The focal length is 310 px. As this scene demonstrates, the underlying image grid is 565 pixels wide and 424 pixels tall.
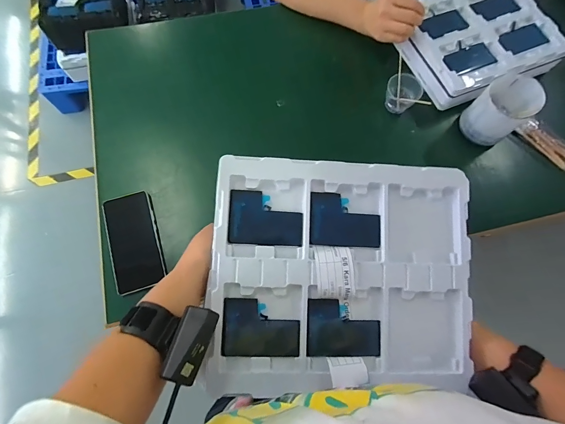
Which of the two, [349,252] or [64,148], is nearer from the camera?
[349,252]

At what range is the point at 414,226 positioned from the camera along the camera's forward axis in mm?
401

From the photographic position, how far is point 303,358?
1.189ft

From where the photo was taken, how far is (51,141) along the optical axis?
138.9 cm

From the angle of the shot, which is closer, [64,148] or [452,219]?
[452,219]

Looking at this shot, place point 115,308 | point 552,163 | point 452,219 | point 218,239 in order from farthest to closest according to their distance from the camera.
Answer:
point 552,163
point 115,308
point 452,219
point 218,239

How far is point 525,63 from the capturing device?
23.37 inches

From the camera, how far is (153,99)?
642mm

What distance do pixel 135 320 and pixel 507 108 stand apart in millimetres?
703

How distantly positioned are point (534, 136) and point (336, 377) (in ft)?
1.946

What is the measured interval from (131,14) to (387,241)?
1.559 meters

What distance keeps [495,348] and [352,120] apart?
46.5cm

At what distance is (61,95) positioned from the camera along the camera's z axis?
1380mm

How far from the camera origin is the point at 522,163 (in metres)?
0.617

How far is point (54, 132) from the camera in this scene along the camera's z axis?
55.38 inches

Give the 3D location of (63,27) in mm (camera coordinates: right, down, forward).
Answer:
(-837, -707, 1172)

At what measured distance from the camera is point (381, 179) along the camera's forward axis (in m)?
0.396

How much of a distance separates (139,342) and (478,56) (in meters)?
0.753

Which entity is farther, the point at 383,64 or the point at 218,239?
the point at 383,64

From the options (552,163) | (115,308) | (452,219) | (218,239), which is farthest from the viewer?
(552,163)

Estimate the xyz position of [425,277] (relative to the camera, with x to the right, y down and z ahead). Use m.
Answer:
(0.180, 0.082, 0.386)

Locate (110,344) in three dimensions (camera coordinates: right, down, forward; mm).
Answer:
(-158, 122, 281)

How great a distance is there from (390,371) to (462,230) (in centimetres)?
19.9
